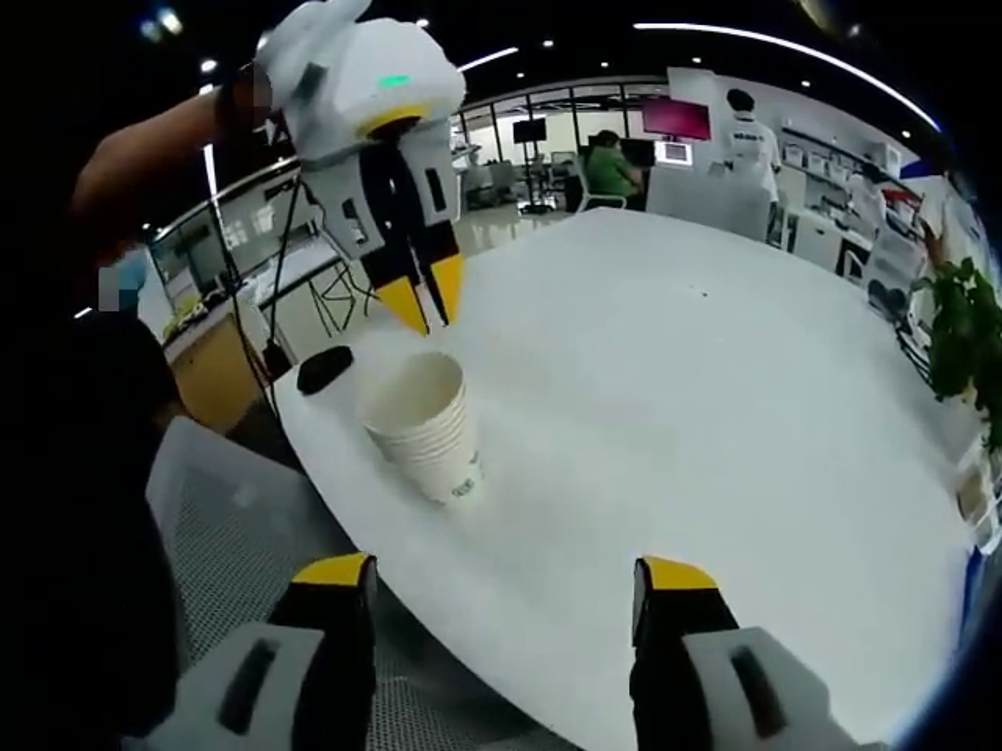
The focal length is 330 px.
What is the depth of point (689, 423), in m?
0.294
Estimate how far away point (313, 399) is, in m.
0.421
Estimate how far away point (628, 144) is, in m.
2.408
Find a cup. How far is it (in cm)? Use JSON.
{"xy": [415, 429], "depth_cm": 18.6}
